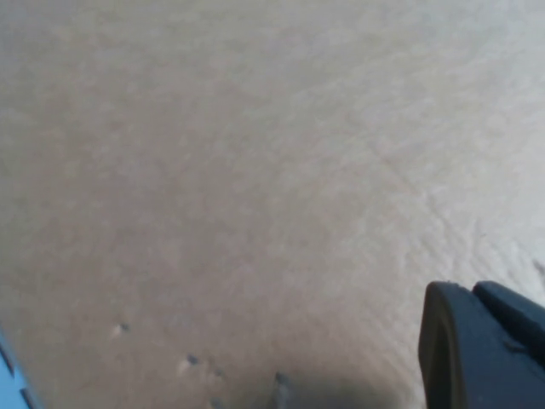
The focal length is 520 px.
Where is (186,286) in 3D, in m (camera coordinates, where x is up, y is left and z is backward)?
(-0.019, 0.021, -0.125)

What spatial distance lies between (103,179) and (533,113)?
0.152 metres

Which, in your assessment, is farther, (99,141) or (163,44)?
(163,44)

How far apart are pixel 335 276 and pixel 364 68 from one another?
0.085 metres

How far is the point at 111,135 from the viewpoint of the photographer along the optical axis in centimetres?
14.5

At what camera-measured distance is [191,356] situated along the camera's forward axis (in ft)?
0.382

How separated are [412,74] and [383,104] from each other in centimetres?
2.2

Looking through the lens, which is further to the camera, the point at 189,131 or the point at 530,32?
the point at 530,32

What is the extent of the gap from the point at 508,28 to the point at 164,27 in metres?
0.142

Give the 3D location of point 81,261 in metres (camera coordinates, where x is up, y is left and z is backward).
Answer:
(-0.012, 0.046, -0.124)

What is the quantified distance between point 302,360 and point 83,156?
0.257 feet

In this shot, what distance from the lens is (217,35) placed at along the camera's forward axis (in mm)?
177

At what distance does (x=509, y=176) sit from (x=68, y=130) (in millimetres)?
136

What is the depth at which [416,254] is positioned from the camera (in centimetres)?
14.5

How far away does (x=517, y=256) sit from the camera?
15.3cm

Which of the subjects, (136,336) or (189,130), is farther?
(189,130)

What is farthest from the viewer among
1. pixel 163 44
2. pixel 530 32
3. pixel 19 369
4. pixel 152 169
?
pixel 530 32

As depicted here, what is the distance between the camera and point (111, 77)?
0.157 metres

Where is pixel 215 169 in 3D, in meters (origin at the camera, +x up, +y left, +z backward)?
(0.011, 0.017, -0.146)

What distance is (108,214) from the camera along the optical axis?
132 mm

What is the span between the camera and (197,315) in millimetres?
122

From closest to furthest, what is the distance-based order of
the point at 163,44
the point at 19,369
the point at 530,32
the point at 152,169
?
the point at 19,369 → the point at 152,169 → the point at 163,44 → the point at 530,32

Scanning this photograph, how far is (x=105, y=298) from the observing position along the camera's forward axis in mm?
120
